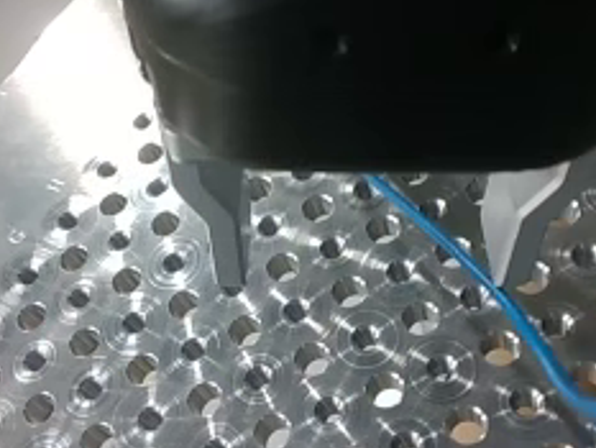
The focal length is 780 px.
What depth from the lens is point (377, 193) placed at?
0.212m

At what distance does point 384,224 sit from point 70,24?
0.149 metres

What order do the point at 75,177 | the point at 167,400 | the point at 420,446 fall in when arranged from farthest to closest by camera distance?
the point at 75,177
the point at 167,400
the point at 420,446

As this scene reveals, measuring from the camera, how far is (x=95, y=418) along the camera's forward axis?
0.196 meters

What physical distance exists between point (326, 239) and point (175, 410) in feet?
0.194

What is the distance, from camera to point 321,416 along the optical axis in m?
0.183

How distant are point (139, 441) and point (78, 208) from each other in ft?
0.258

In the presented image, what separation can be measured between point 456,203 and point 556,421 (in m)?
0.062

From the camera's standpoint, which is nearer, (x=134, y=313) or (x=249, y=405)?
(x=249, y=405)

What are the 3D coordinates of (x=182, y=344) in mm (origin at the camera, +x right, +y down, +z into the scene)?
(-30, 31, 202)

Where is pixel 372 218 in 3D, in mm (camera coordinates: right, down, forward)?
(20, -1, 208)

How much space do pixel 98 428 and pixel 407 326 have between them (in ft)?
0.267

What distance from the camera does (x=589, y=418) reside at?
0.548 ft

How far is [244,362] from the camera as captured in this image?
0.639 ft

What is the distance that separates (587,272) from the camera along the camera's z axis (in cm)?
18.4

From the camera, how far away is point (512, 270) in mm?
156

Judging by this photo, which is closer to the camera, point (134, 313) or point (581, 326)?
point (581, 326)

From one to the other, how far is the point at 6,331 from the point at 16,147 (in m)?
0.068

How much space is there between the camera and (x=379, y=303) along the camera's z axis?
19.4 cm

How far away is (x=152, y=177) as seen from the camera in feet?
0.771

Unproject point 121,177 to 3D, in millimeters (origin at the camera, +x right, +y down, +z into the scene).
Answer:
(-54, -14, 238)

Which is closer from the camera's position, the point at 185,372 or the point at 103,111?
the point at 185,372

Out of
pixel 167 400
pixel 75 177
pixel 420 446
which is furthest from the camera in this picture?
pixel 75 177
